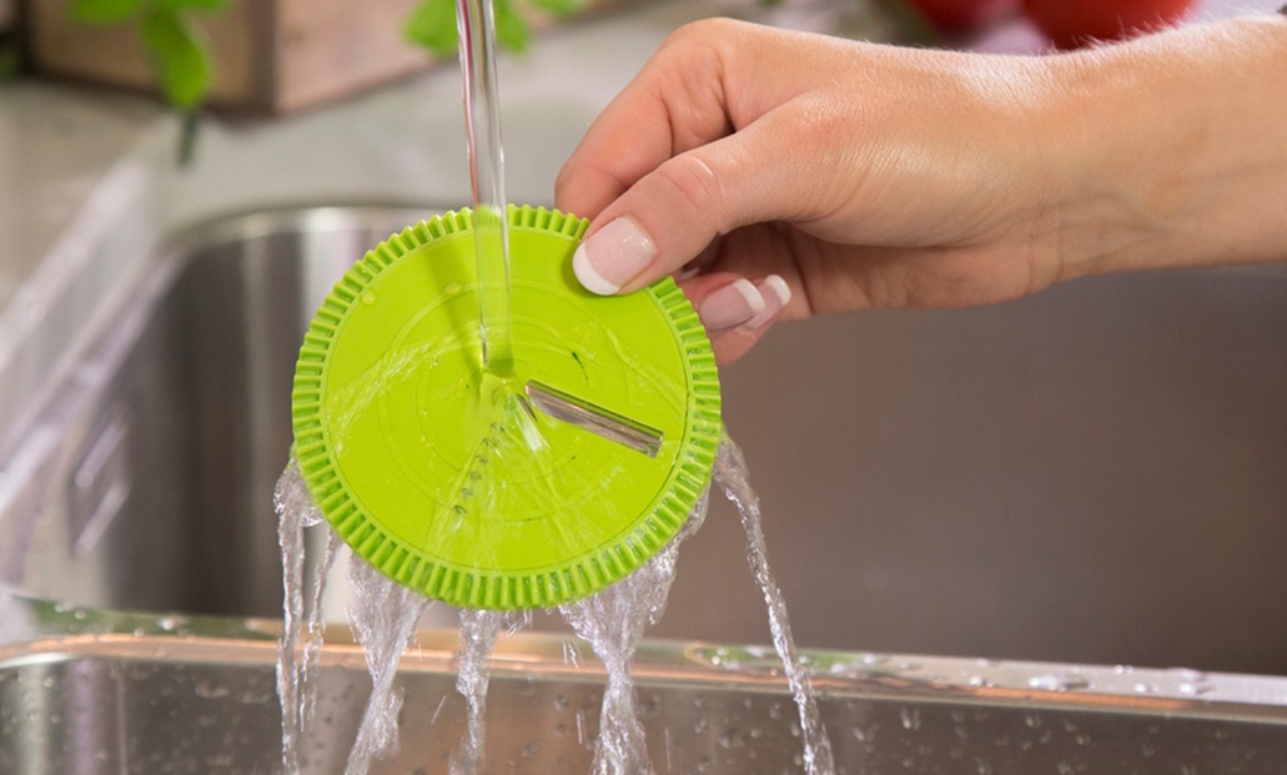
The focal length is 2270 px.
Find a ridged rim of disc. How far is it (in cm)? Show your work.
Pixel: (484, 579)
Edge pixels: (292, 395), (706, 487)
Span in pixels = sqrt((706 - 292)^2 + (487 - 395)^2) = 424 px
Physical span ≈ 8.4 cm
Distance from the camera = focal length * physical span / span in pixels = 2270 * 8.4 / 424 = 45.0 cm
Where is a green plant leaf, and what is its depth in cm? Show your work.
Pixel: (176, 58)
Edge pixels: (156, 9), (197, 105)
Span in pixels = sqrt((197 - 156)^2 + (105 - 9)^2) = 104 px
Physical span ≈ 3.2 cm
Distance from the camera = focal length * physical span / span in pixels = 2270 * 3.2 / 104 = 69.8 cm
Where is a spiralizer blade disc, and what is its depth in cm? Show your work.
Pixel: (514, 435)
Edge pixels: (295, 376), (712, 462)
Span in pixels = sqrt((712 - 295)^2 + (462 - 376)^2) = 426 px
Physical span ≈ 8.5 cm
Distance from the camera = focal length * physical span / span in pixels = 2270 * 8.5 / 426 = 45.3 cm
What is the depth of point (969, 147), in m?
0.51
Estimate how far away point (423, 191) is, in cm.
74.3
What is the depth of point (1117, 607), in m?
0.72
